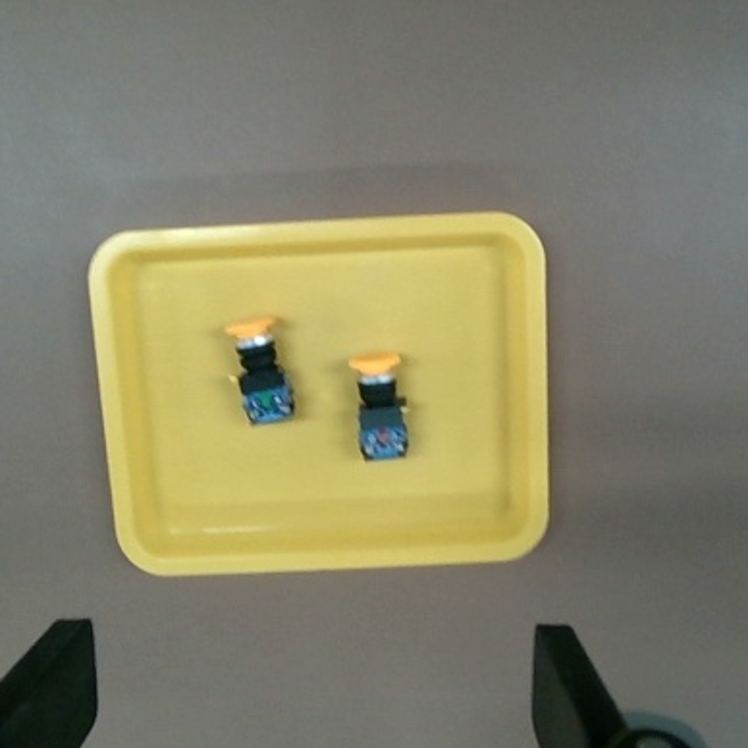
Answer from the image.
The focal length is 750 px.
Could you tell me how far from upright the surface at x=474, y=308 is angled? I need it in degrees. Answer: 89°
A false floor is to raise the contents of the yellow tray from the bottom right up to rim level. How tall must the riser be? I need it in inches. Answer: 0.9 inches
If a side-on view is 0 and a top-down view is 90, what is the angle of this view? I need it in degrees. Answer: 81°
